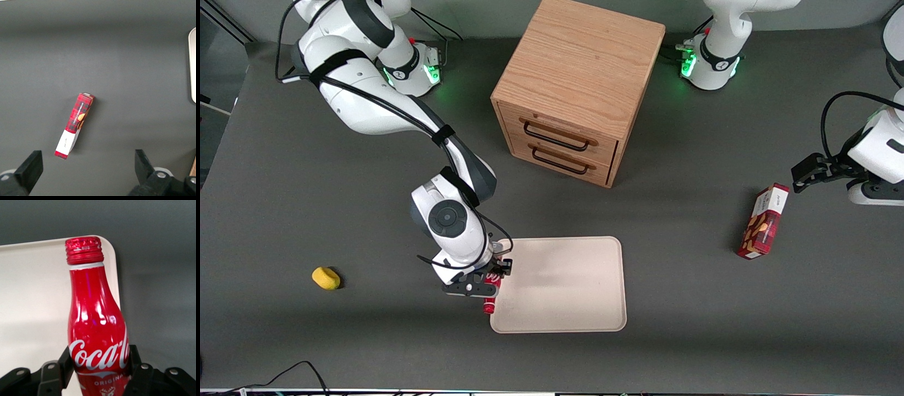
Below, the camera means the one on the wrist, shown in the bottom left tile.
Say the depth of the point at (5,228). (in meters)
0.267 meters from the camera.
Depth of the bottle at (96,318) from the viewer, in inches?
The bottle at (96,318) sits about 4.3 inches away.
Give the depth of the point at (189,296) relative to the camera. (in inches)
I'd say 9.1 inches.
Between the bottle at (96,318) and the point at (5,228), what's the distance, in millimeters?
Just about 252 millimeters.
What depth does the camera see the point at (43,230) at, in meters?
Looks like 0.260 meters.
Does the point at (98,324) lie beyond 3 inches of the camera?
Yes
